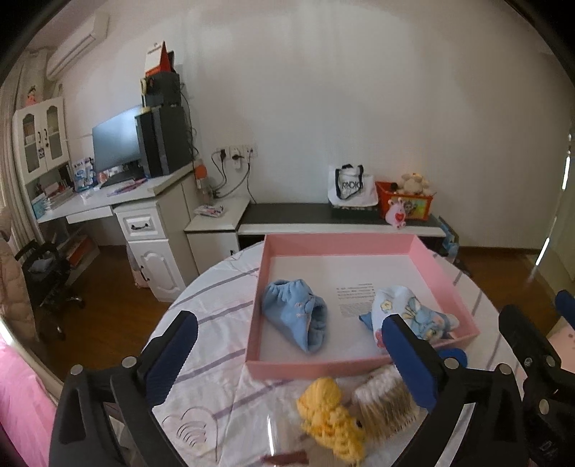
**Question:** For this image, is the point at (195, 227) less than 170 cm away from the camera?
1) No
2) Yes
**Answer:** 2

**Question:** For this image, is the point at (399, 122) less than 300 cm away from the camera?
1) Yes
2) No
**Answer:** 1

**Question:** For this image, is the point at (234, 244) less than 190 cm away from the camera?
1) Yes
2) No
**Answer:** 1

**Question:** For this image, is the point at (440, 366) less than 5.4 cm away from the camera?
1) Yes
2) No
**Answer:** 2

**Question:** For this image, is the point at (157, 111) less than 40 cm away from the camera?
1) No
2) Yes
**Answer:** 1

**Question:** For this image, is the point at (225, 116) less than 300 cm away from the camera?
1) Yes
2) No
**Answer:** 1

